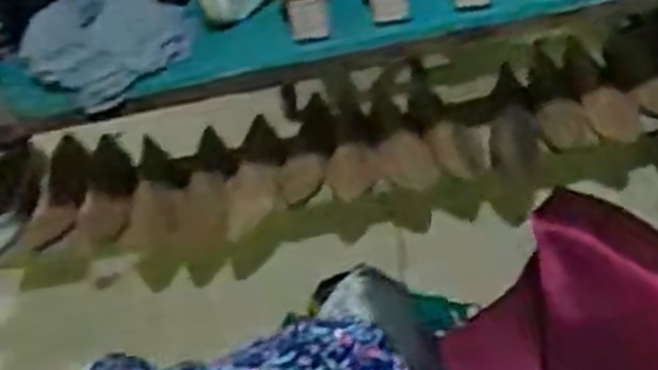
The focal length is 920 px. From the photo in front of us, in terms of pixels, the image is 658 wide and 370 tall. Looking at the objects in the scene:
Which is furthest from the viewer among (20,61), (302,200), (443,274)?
(443,274)

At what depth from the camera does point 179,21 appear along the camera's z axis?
1206 mm

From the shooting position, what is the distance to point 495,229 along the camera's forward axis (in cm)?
170.2

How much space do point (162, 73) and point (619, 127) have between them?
0.739m

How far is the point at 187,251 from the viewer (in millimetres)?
1721

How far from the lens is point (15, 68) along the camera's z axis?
3.956ft

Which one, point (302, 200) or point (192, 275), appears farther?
point (192, 275)

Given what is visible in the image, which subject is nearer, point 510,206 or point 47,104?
point 47,104

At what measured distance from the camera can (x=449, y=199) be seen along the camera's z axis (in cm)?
169.7

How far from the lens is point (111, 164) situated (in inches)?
65.18

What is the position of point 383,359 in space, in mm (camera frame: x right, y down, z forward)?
(53, 171, 895)

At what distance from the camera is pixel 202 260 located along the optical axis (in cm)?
173.4

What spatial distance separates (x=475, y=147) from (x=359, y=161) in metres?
0.196

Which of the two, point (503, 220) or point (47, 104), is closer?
point (47, 104)

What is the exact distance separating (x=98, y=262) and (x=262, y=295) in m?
0.312

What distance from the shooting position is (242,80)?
1.163 m

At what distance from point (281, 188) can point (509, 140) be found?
398 millimetres

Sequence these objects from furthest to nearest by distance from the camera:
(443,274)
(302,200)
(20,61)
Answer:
(443,274), (302,200), (20,61)

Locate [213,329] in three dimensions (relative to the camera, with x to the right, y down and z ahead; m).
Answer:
(-0.225, 0.282, 1.819)

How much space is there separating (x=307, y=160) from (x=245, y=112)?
157mm

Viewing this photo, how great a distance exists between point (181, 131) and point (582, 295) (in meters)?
0.765

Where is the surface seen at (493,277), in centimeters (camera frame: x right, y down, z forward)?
(31.4, 17.7, 173.2)

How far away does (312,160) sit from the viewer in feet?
5.022
